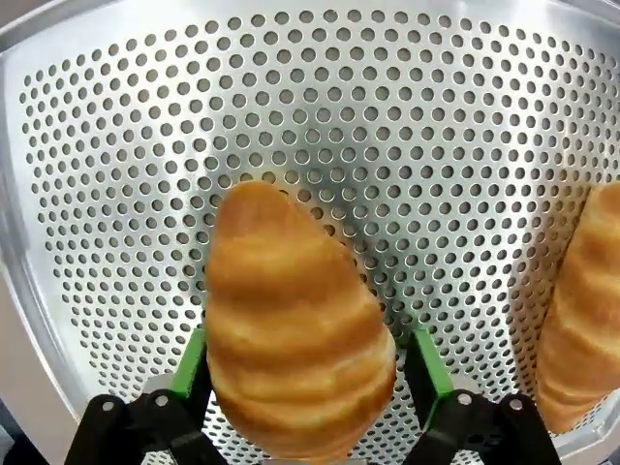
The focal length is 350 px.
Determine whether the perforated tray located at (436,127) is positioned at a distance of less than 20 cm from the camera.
Yep

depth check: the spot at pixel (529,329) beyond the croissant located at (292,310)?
Yep

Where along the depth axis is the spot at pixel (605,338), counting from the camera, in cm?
10.1 cm

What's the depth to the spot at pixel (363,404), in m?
0.107 m

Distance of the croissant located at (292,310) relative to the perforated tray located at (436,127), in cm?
7.9 cm

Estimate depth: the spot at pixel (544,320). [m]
0.142 m

